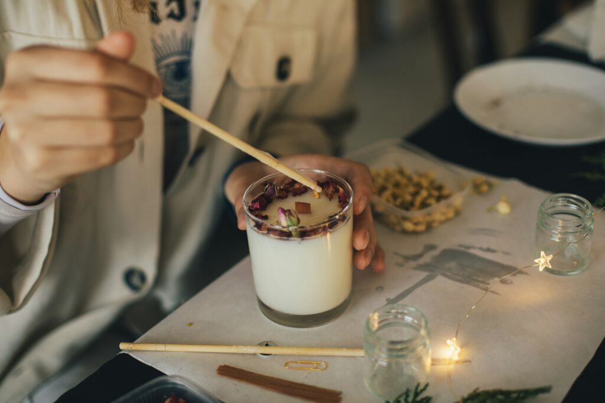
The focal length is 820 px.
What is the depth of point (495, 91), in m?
0.913
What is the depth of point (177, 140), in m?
0.823
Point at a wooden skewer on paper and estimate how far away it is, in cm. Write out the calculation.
Position in the image: (260, 349)
Edges: (120, 344), (468, 361)
Size in the image = √((468 − 120)² + (361 − 344)²) = 348 px
Actual size ≈ 24.5 cm
Depth = focal length × actual size / size in the image = 820 × 24.5 / 348 = 57.7 cm
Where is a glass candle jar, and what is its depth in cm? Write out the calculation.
Position in the image: (301, 250)
Edges: (301, 169), (304, 327)
Size in the image = √((304 − 301)² + (327 − 169)²) = 158 px
Actual size ≈ 11.2 cm
Depth = focal length × actual size / size in the image = 820 × 11.2 / 158 = 58.1 cm
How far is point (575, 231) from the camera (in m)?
0.621
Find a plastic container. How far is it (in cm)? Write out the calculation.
Position in the image: (413, 165)
Edges: (368, 146), (452, 218)
Size in the image = √((452 − 368)² + (218 − 146)²) = 111 px
Actual size ≈ 10.1 cm
Depth = focal length × actual size / size in the image = 820 × 10.1 / 111 = 74.6 cm
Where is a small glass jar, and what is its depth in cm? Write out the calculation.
Position in the image: (396, 350)
Edges: (389, 399), (402, 305)
Size in the image = √((402 − 389)² + (399 − 305)²) = 95 px
Actual size ≈ 6.3 cm
Depth = focal length × actual size / size in the image = 820 × 6.3 / 95 = 54.4 cm
